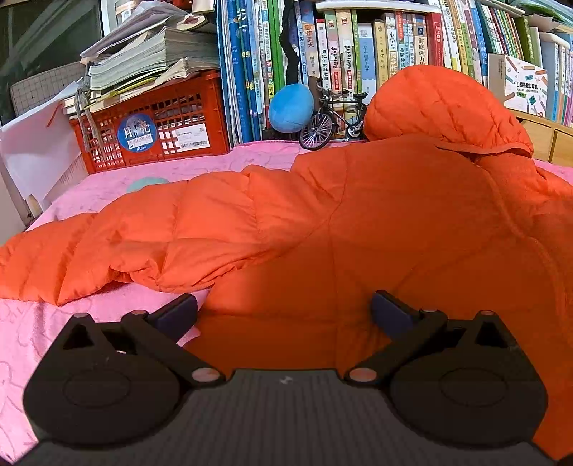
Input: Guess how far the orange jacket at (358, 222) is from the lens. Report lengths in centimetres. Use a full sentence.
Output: The distance between the lens and the orange jacket at (358, 222) is 17 cm.
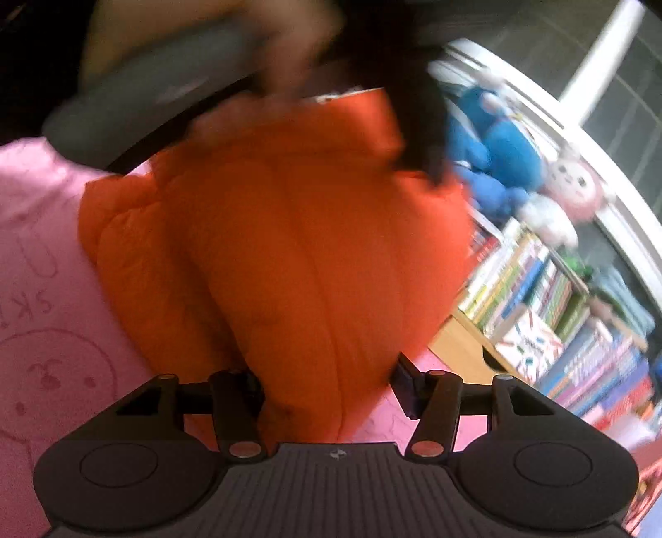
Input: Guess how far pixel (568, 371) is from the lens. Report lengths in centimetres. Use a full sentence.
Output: The distance between the lens and pixel (568, 371) is 43 cm.
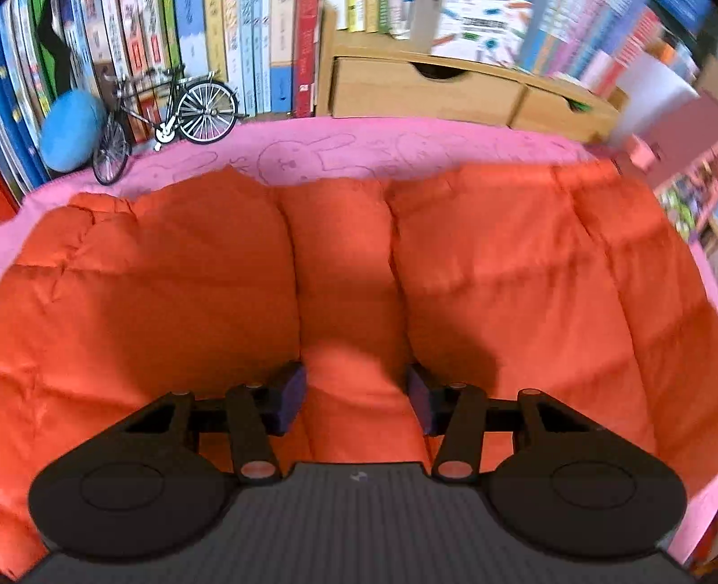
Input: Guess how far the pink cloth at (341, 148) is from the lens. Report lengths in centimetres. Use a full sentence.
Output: The distance between the lens and the pink cloth at (341, 148) is 28 cm.
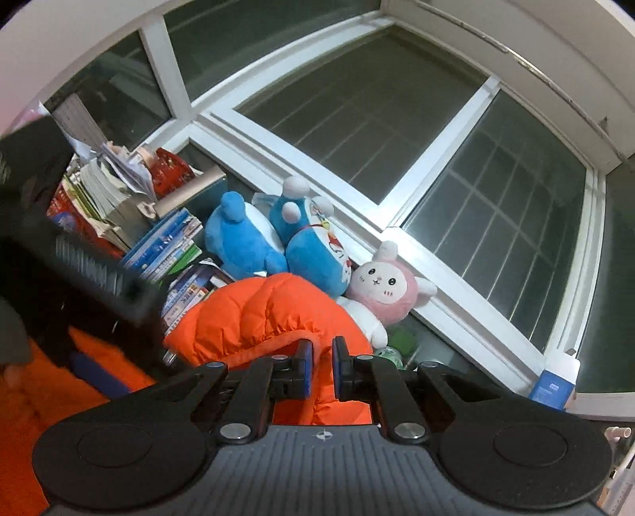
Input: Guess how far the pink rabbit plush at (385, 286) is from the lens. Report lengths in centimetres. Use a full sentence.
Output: The distance between the lens and the pink rabbit plush at (385, 286) is 61 cm.
